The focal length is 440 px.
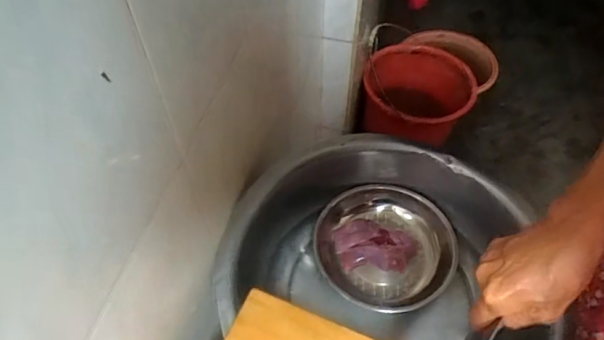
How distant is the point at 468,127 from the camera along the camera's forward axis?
1.559 m

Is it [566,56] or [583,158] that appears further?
[566,56]

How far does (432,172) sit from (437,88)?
2.596ft

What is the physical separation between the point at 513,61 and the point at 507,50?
0.069 metres

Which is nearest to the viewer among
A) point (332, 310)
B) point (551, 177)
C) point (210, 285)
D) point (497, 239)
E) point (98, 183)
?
point (497, 239)

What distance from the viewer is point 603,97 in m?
1.650

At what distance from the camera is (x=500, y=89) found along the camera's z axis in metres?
1.704

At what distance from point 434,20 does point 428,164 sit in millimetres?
1462

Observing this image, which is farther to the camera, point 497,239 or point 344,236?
point 344,236

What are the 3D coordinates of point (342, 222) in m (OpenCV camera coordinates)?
(0.065, 0.084, 0.705)

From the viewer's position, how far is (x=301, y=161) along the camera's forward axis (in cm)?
64.6

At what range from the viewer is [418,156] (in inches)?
26.59

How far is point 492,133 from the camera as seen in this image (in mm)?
1564

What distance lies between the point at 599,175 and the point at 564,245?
6.2cm

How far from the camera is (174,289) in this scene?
19.14 inches

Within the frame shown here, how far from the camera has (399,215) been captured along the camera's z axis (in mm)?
698

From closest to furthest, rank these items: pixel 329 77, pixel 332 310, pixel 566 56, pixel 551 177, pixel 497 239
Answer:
pixel 497 239, pixel 332 310, pixel 329 77, pixel 551 177, pixel 566 56

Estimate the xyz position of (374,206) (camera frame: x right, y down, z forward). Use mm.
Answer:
(115, 58, 706)

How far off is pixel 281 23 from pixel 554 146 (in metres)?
1.117

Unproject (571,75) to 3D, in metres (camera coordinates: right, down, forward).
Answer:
(1.053, -0.369, 1.734)

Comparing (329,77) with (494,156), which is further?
(494,156)

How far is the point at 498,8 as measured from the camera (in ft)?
6.478

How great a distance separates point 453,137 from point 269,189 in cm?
107.3
